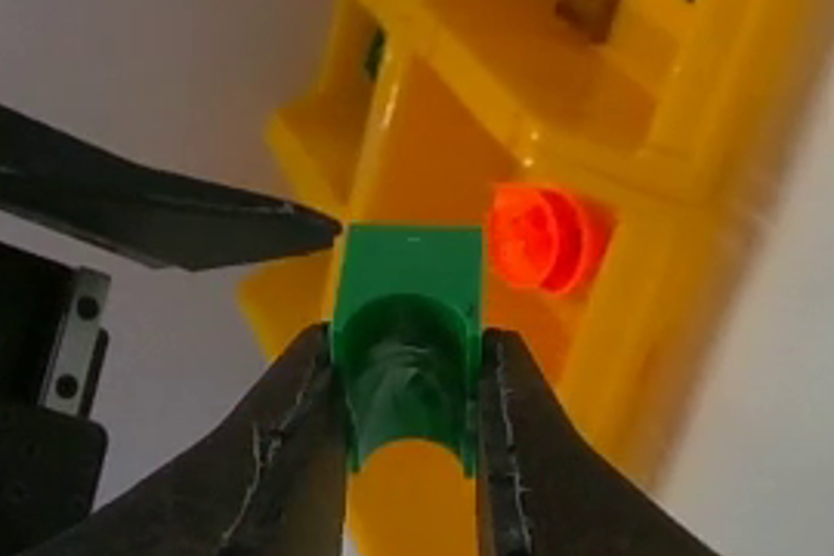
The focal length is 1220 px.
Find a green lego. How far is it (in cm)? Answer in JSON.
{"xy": [409, 285], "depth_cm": 13.7}
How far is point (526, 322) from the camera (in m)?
0.56
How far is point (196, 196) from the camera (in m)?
0.24
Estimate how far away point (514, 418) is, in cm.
10.9
